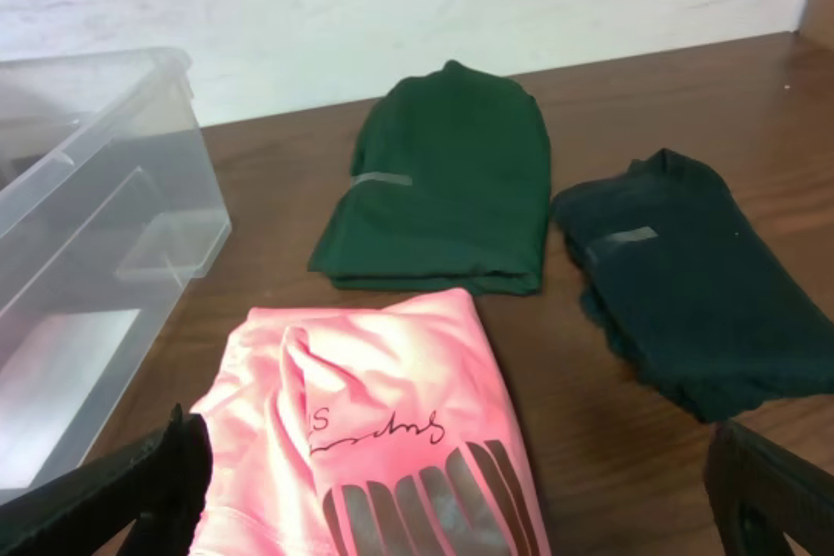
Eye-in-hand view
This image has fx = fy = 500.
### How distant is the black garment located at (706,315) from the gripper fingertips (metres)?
0.192 metres

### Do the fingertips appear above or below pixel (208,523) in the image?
above

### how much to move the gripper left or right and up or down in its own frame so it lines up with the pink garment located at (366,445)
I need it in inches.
left: 1.5 inches, then down: 3.1 inches

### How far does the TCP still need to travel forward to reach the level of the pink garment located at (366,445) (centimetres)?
8.6 centimetres

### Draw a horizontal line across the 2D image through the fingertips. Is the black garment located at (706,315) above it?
yes

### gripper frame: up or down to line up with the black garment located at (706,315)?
down

